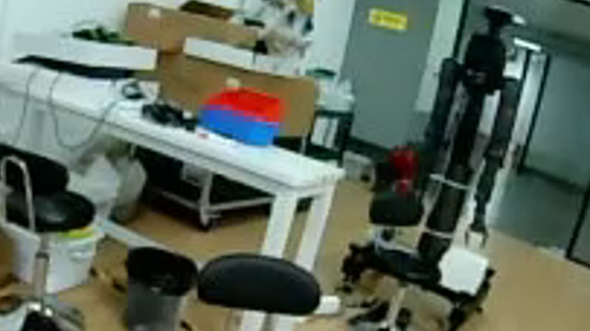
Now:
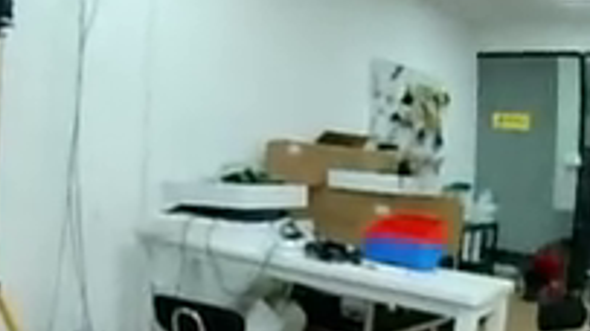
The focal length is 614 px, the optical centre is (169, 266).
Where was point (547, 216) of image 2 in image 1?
[407, 115]
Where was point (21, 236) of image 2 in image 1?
out of view
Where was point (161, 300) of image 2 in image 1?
out of view
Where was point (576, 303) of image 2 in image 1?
[415, 202]
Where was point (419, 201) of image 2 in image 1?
[271, 80]
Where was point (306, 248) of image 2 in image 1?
[143, 109]
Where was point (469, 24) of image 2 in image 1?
out of view
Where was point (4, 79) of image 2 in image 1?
out of view
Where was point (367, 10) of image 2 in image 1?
out of view
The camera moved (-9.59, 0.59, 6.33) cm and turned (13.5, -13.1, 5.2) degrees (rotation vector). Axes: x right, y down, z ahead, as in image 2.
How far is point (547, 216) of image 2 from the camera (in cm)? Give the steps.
Same point in image 1: (407, 115)
Lens distortion: too large to triangulate
Estimated depth: about 392.4 cm
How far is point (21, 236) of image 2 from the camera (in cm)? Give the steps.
Same point in image 1: out of view, so can't triangulate
Estimated depth: about 233.3 cm
